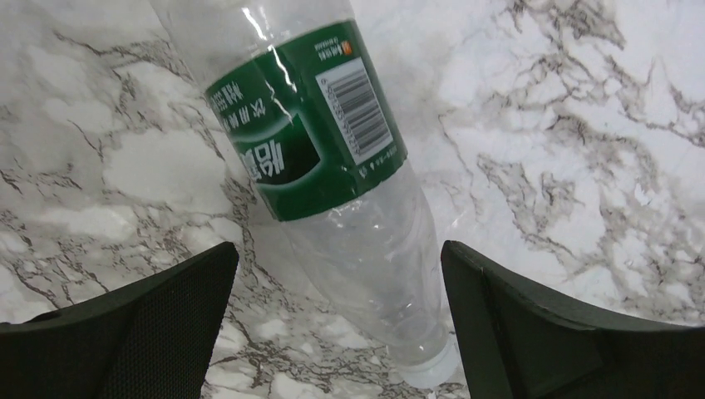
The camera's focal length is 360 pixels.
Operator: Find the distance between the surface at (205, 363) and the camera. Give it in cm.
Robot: It's roughly 11.8 cm from the lens.
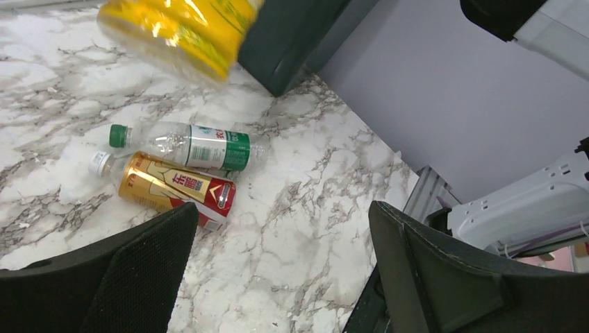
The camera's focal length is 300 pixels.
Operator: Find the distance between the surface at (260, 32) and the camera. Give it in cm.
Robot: It's roughly 57.3 cm from the lens.
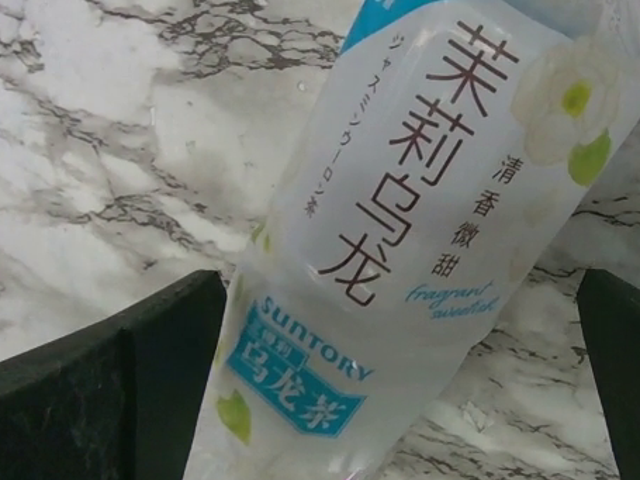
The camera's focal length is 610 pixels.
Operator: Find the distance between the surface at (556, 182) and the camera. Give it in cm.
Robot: It's roughly 10.9 cm from the lens.
